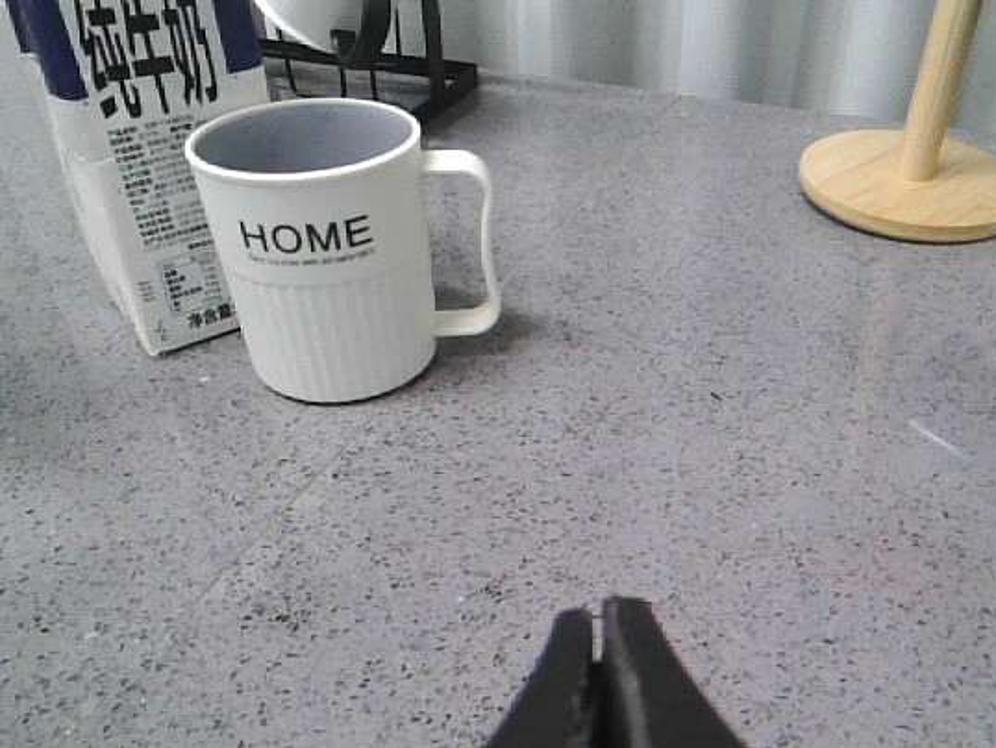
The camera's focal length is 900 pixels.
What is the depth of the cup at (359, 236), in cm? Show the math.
Physical size ≈ 11.4 cm
Edge pixels: (315, 99), (406, 383)
Apparent size = √((406 - 315)² + (383 - 99)²) = 298 px
Distance = focal length × physical size / apparent size = 900 × 11.4 / 298 = 34.4 cm
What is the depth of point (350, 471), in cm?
32.8
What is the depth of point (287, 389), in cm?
35.5
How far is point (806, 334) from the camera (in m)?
0.402
